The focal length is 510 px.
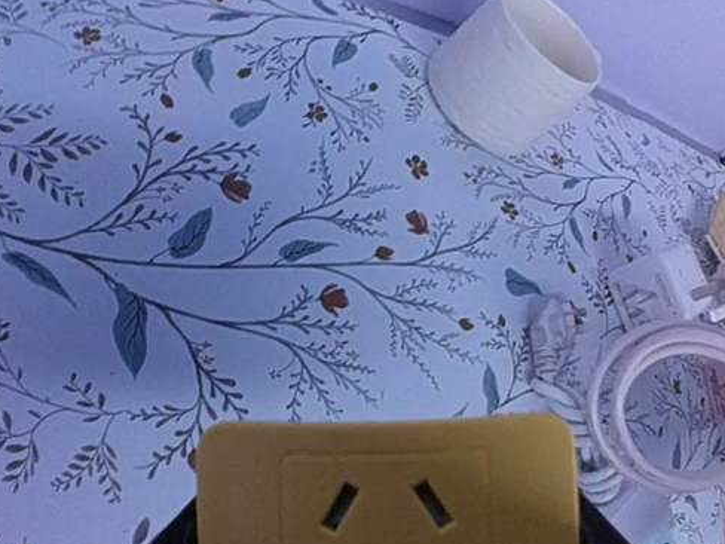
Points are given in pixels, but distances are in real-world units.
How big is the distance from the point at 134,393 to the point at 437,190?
208 millimetres

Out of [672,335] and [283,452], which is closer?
[283,452]

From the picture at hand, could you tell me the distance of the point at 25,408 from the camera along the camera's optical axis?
0.17 metres

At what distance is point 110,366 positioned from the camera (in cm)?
19.2

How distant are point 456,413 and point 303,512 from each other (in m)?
0.20

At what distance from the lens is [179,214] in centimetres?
22.8

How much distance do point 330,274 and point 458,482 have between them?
19.0 cm

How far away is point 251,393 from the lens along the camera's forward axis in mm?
215

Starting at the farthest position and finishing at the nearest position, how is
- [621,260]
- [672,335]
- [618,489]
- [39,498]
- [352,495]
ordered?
[621,260] > [618,489] > [672,335] > [39,498] > [352,495]

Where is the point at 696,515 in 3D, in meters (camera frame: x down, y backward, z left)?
(0.203, -0.319, -0.268)

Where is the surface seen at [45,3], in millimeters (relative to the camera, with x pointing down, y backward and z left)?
(-153, -227, 188)

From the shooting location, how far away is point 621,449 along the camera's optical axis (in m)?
0.23

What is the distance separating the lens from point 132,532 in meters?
0.17

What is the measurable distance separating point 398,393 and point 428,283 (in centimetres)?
6.6

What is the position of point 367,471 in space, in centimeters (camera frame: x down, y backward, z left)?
(2.9, -7.0, -0.1)

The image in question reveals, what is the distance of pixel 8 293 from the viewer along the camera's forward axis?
0.18 meters

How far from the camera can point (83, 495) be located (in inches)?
6.61

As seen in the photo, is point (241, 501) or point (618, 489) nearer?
point (241, 501)

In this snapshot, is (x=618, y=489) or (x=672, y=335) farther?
(x=618, y=489)

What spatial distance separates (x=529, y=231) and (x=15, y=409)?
316 millimetres

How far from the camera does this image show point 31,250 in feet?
0.62

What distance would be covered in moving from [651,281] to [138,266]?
322 millimetres

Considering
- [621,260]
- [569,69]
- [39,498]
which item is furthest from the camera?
[621,260]
